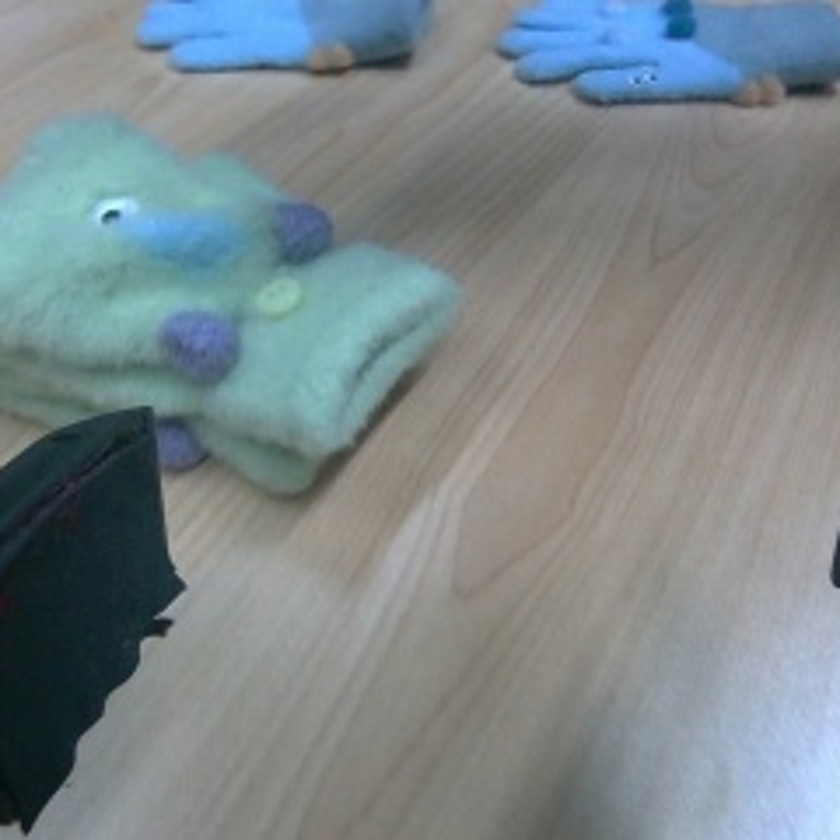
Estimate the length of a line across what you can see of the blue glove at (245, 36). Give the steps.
Real span ≈ 12.5 cm
Endpoints: (138, 36), (418, 36)
Span in pixels = 418 − 138 = 280 px
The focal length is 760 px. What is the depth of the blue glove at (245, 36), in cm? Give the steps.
Distance = focal length × real span ÷ span in pixels = 760 × 12.5 ÷ 280 = 33.9 cm
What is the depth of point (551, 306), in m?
0.223
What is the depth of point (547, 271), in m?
0.233
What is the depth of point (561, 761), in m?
0.141
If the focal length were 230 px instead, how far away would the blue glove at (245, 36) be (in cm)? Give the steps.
Distance = focal length × real span ÷ span in pixels = 230 × 12.5 ÷ 280 = 10.3 cm
